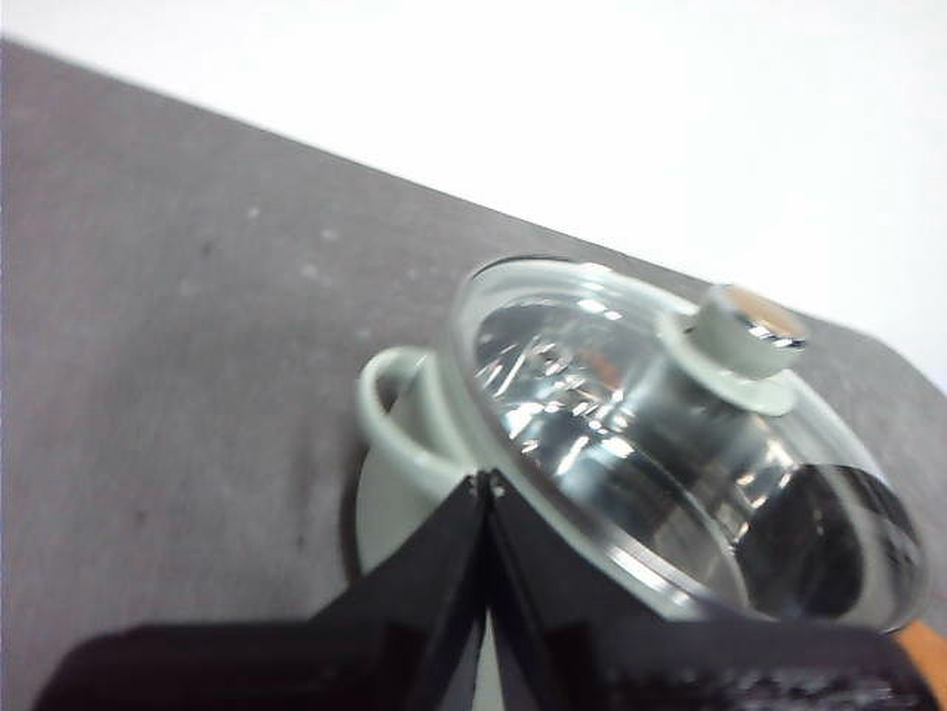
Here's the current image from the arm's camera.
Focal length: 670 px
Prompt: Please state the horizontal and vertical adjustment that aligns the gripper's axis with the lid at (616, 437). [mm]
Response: 81mm right and 121mm down

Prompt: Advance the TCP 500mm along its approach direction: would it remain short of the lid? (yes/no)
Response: no

